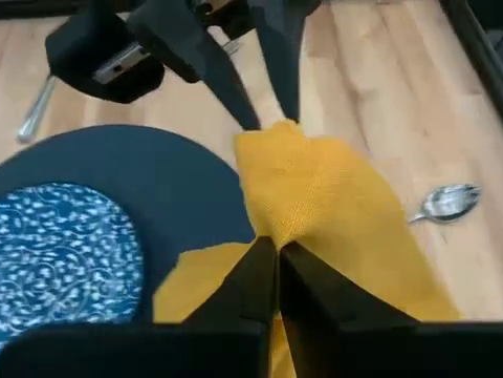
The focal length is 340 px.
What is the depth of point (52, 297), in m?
0.330
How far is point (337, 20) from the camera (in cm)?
52.2
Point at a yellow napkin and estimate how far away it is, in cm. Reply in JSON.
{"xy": [321, 201], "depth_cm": 10.3}
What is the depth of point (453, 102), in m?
0.450
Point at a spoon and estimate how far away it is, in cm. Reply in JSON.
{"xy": [452, 200], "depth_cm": 36.4}
